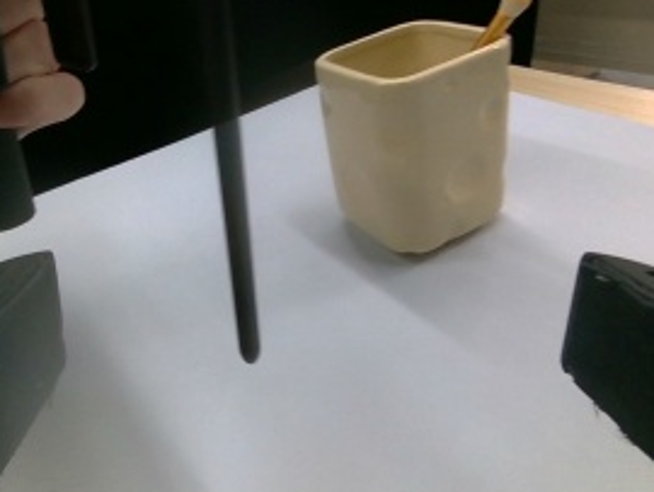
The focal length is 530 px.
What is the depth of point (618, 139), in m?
0.362
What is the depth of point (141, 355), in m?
0.293
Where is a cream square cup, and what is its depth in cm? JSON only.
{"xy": [415, 129], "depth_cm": 25.9}
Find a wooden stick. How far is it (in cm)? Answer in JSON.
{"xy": [505, 10], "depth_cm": 25.6}
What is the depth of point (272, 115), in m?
0.549
